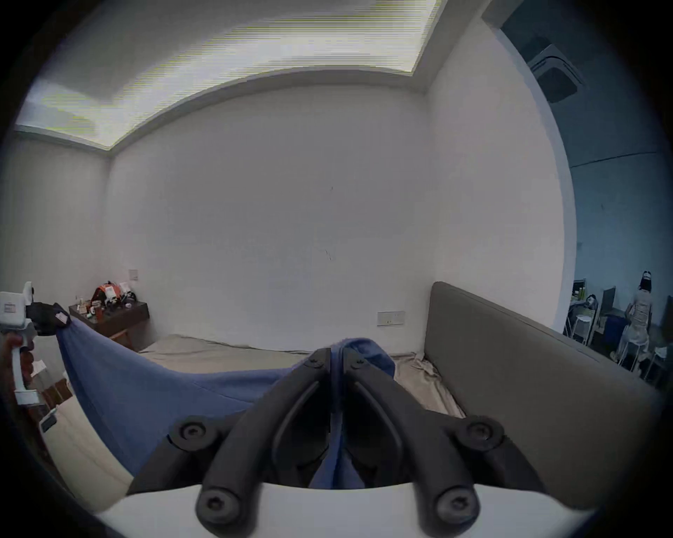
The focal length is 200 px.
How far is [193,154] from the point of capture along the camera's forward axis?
105.9cm

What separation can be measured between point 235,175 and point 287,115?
524mm

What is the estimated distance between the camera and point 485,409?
0.482m

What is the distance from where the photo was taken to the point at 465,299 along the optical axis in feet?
2.527

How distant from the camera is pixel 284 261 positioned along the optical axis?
1.153 metres

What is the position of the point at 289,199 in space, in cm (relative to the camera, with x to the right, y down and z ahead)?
(-27.8, -41.1, 110.7)

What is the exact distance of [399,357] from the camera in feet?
3.812

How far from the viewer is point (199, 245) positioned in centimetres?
114.5

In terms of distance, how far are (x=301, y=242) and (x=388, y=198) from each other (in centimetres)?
57.5

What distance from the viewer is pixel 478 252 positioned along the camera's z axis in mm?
754

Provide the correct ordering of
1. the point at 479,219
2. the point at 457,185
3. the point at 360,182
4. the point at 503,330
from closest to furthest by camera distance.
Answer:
the point at 503,330 → the point at 479,219 → the point at 457,185 → the point at 360,182

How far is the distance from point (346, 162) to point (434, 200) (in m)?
0.586

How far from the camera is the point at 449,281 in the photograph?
101.4 cm

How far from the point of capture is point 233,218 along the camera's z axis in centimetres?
112.2

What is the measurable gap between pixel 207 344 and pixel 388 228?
1.459 m

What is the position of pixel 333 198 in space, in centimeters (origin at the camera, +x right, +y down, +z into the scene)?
(-1.6, -40.9, 110.5)

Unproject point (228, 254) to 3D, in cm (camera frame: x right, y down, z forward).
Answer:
(-68.5, -9.6, 115.1)

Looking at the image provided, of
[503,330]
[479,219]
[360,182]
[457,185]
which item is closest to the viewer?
[503,330]

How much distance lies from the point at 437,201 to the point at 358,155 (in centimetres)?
56.2

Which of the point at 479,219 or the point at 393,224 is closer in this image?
the point at 479,219

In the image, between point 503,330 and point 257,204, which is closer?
point 503,330

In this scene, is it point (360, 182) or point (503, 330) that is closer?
point (503, 330)

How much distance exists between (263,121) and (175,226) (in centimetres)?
96.7
